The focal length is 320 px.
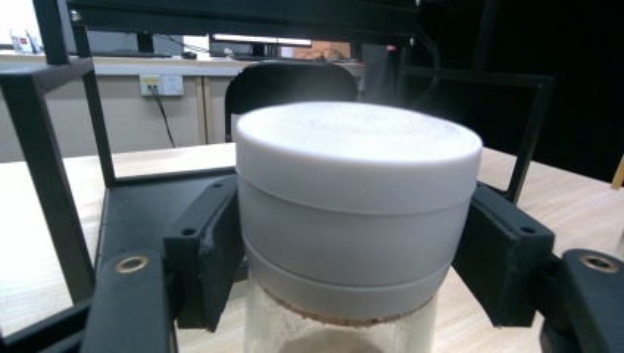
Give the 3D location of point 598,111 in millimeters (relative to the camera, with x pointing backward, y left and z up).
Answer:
(-1022, -922, 212)

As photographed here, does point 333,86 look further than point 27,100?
Yes

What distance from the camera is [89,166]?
1.336ft

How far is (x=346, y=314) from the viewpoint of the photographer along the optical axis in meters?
0.068

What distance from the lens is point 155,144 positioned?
1451mm

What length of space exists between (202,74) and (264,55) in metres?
0.558

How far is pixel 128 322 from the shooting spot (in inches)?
2.01

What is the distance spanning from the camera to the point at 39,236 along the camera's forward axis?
25.3 cm

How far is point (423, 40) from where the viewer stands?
1.499 m

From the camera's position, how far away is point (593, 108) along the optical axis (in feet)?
3.382

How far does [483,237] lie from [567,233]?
1.036 ft

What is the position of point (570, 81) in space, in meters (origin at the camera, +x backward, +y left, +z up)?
(-1.070, -0.872, 0.322)

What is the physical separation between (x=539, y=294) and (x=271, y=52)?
2.068 m

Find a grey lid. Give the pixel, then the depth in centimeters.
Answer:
(353, 177), 5.6 centimeters

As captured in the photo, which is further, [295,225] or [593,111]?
[593,111]

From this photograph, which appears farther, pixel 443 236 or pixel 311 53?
pixel 311 53

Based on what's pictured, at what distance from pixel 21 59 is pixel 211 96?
676mm

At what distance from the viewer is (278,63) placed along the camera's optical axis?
902mm
